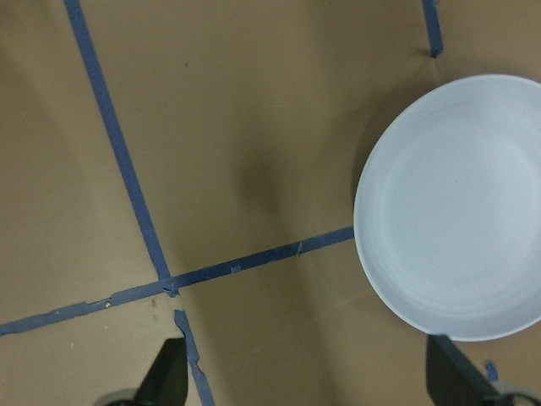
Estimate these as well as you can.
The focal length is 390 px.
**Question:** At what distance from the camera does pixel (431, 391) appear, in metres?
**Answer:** Looks like 0.141 metres.

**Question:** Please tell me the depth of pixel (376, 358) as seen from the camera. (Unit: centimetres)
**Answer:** It's about 33.2 centimetres away.

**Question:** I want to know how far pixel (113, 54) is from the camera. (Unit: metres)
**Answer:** Around 0.276 metres.

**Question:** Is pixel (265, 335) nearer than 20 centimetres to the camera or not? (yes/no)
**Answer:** no

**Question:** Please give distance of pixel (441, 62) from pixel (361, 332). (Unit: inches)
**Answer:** Just about 8.8 inches.

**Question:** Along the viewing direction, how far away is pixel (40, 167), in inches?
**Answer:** About 11.1 inches from the camera.

